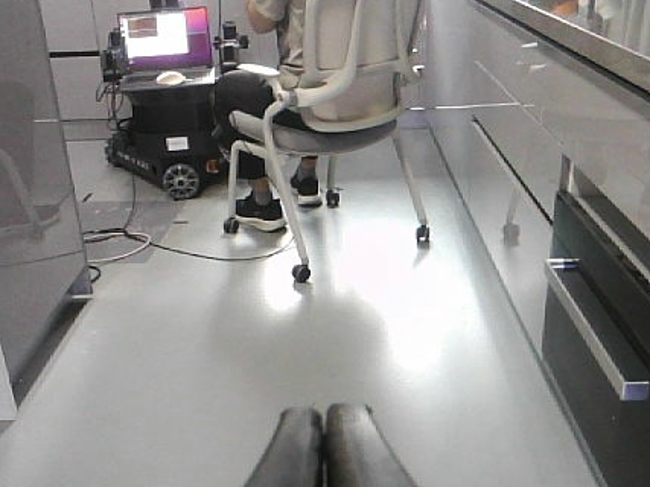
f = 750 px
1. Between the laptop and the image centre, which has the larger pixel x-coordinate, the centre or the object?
the centre
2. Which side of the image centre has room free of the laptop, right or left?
right
